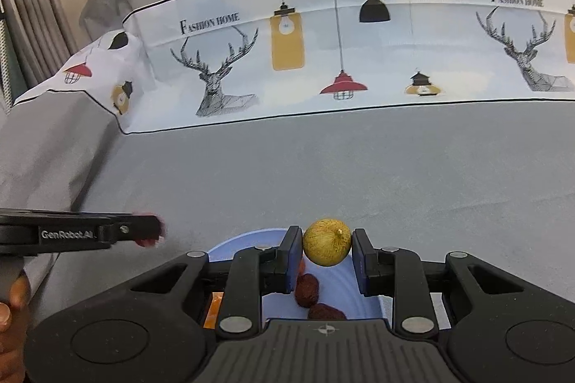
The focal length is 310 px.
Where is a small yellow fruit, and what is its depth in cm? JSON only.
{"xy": [326, 239], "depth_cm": 13.4}
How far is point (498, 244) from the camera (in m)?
0.272
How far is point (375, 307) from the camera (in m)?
0.232
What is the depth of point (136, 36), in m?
0.548
